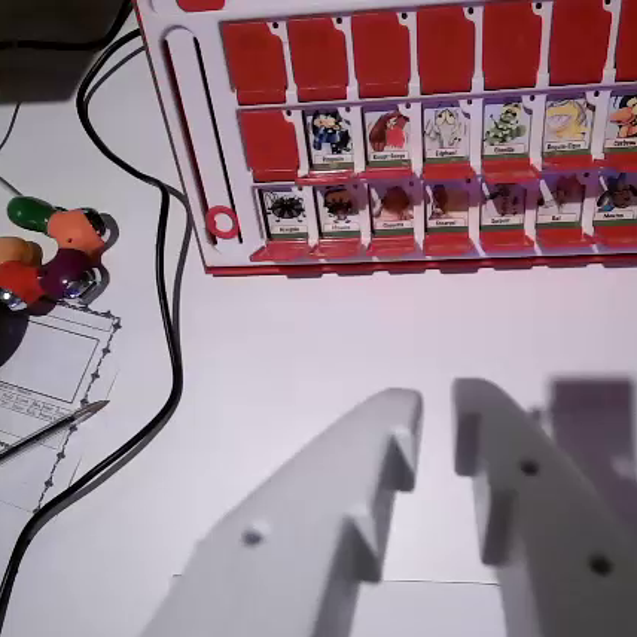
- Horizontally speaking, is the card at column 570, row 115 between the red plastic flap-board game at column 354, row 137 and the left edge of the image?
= no
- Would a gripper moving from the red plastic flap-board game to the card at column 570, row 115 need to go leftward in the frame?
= no
